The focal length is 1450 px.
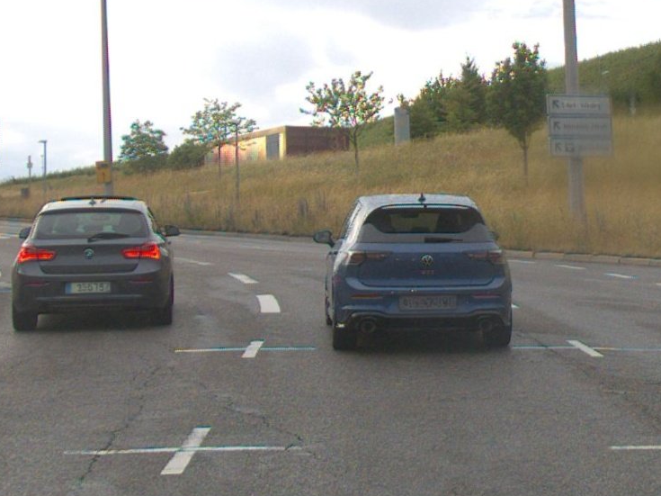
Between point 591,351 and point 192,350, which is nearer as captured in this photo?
point 591,351

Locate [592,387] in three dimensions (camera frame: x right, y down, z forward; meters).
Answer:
(2.02, 1.04, 11.15)

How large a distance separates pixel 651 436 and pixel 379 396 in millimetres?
2676

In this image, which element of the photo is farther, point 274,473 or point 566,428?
point 566,428

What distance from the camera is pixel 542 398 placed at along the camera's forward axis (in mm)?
10855

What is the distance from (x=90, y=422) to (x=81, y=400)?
1.03m

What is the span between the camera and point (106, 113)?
65.4 metres

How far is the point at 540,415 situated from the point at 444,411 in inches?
27.3

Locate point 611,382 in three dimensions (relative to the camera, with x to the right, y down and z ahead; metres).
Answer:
(2.28, 1.04, 11.69)

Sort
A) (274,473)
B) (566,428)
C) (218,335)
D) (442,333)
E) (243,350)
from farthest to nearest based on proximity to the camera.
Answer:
1. (218,335)
2. (243,350)
3. (442,333)
4. (566,428)
5. (274,473)

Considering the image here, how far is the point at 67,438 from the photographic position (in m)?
9.83

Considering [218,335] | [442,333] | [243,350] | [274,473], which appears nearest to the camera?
[274,473]

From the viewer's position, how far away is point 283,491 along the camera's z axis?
782 centimetres

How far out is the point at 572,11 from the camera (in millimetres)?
36171

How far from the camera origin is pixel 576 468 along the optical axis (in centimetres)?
820

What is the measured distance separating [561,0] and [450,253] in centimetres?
2419

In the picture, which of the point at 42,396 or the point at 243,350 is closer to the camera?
the point at 42,396

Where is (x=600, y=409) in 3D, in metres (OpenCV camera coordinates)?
(1.89, 1.09, 10.11)

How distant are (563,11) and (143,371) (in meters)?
25.3

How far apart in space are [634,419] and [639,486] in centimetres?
212

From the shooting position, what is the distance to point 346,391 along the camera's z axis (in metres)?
11.5

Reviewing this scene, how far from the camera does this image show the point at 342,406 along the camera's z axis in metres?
10.7

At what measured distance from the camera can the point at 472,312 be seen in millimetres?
13095
